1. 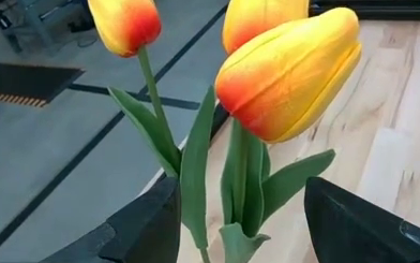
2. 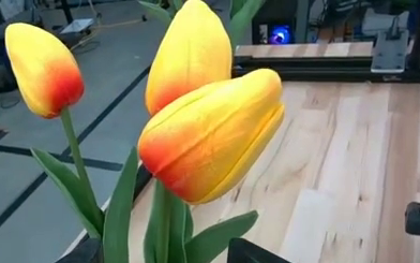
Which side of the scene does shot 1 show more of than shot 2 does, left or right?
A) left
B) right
A
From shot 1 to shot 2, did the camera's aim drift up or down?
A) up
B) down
A
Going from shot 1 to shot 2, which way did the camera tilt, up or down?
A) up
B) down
A
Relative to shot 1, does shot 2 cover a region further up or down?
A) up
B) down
A
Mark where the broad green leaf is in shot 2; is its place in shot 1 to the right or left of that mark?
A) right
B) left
A
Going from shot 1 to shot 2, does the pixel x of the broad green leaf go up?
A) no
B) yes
A
